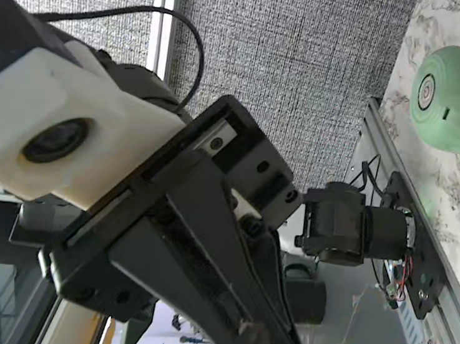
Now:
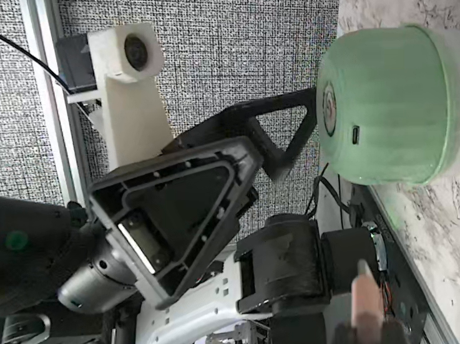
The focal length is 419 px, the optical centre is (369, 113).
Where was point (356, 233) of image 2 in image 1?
[393, 213]
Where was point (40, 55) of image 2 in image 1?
[160, 4]
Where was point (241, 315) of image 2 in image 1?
[297, 250]
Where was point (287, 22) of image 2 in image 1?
[359, 28]
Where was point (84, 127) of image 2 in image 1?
[174, 70]
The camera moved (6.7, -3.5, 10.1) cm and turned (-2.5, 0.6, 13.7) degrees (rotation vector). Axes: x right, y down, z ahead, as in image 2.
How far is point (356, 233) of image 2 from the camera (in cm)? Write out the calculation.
Match in image 1: (393, 213)
Lens distortion: small, but non-square pixels can throw off triangulation
Depth: about 47.0 cm
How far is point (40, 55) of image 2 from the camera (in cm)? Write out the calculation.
Match in image 1: (160, 4)
Lens distortion: small, but non-square pixels can throw off triangulation
Depth: about 55.1 cm
